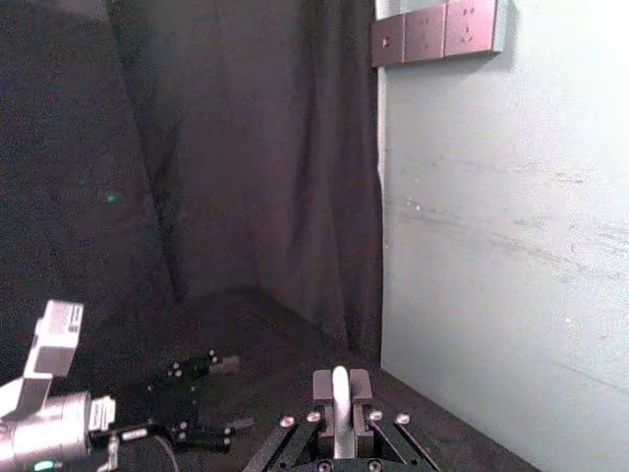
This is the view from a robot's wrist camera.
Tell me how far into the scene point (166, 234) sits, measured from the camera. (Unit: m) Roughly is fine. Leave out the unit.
0.78

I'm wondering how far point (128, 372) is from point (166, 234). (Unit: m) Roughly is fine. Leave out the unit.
0.27

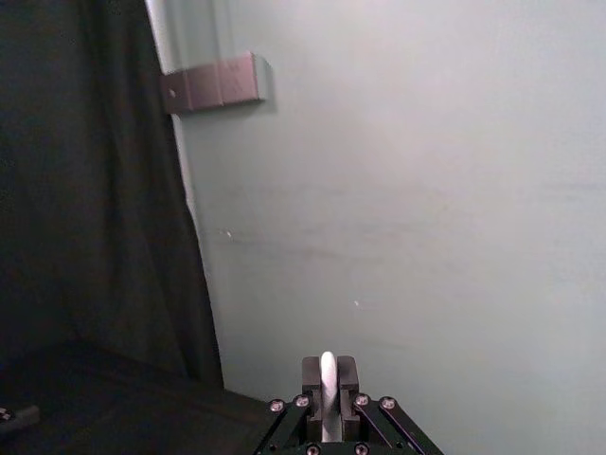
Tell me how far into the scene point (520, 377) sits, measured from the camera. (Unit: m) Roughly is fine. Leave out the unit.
0.67

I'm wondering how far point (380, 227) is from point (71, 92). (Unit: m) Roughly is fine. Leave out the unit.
0.68

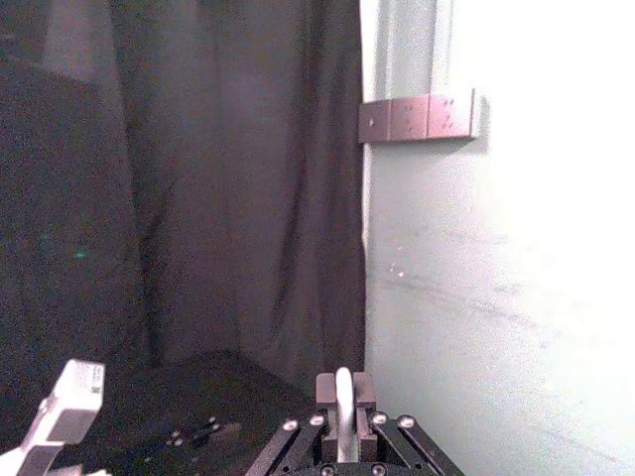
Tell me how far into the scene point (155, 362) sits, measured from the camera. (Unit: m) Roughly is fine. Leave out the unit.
0.80

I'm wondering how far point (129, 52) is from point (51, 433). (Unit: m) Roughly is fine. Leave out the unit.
0.63

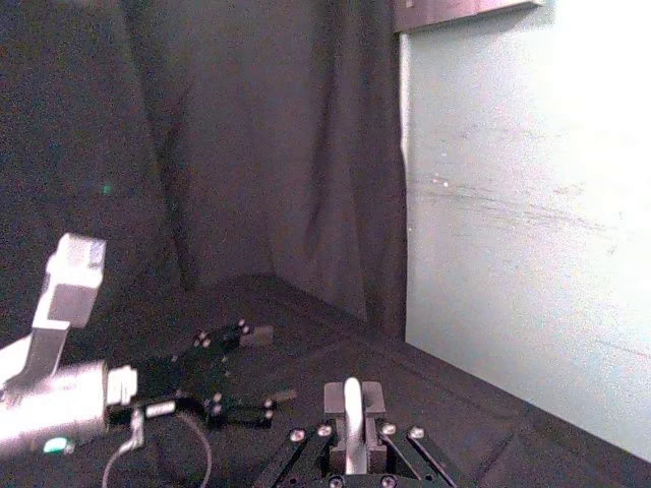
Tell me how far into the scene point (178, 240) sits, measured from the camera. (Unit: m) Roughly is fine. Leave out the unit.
0.76

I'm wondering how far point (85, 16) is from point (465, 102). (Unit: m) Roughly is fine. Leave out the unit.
0.63

